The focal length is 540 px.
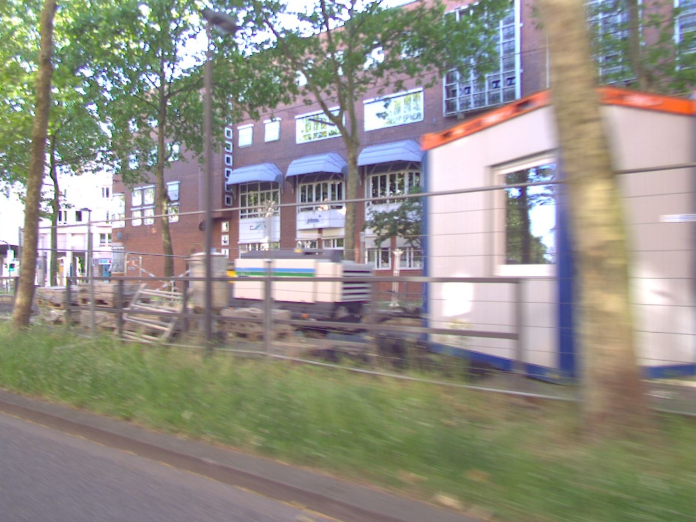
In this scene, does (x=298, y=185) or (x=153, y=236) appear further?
(x=153, y=236)

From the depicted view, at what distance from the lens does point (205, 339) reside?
25.5 ft

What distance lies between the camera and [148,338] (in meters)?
7.54

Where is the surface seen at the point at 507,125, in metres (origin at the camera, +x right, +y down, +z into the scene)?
(1.68, -1.41, 5.99)

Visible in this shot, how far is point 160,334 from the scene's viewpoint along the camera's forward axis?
786cm

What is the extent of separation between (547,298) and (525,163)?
4.67 feet

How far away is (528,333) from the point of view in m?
5.62

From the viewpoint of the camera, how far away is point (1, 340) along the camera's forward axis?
309 inches

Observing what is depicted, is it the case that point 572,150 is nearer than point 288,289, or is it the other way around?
point 572,150

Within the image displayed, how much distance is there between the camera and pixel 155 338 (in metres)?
7.65

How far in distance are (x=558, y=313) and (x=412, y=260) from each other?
30465mm

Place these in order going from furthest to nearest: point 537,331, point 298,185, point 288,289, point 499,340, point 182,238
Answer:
point 182,238 → point 298,185 → point 288,289 → point 499,340 → point 537,331

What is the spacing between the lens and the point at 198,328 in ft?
26.2

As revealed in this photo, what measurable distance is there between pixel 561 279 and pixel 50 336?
7.05 m

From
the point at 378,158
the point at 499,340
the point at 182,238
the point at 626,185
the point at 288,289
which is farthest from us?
the point at 182,238

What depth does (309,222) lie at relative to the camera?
3620cm

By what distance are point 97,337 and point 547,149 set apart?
6639 millimetres

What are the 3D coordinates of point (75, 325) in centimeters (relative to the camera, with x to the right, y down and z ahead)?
(-451, 104, 865)

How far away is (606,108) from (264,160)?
3666cm

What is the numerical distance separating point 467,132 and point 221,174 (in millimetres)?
35766

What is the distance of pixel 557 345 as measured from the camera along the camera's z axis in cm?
529

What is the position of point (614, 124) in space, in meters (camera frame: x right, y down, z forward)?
(1.93, -0.97, 4.16)

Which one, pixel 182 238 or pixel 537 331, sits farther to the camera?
pixel 182 238
